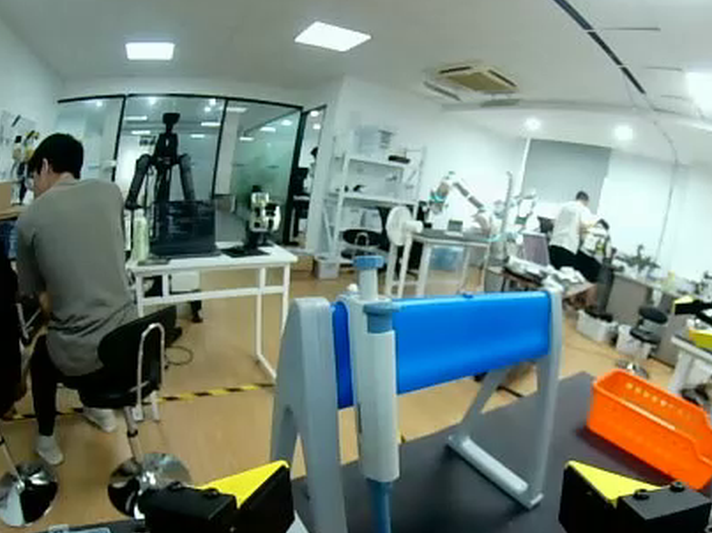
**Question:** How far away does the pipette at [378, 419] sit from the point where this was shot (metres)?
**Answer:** The camera is 0.216 metres from the pipette at [378, 419].

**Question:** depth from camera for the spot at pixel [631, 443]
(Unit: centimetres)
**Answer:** That's 45.8 centimetres.

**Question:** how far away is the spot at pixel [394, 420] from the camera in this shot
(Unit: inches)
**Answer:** It's 8.6 inches away.

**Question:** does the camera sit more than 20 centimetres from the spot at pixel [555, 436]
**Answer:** Yes.

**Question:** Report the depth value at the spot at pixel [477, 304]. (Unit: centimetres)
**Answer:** 30.4 centimetres, roughly.

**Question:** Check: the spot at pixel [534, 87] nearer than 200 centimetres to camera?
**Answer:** No.

